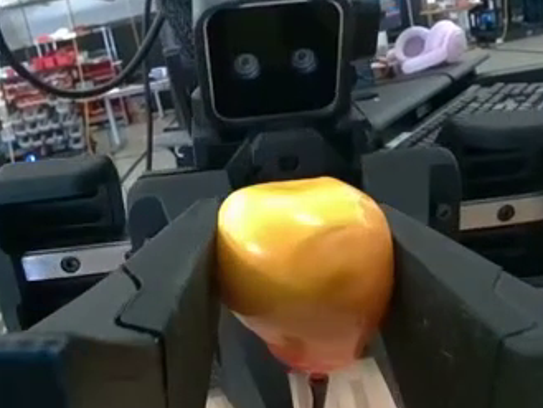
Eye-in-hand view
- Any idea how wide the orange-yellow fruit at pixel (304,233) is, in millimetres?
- 28 mm.
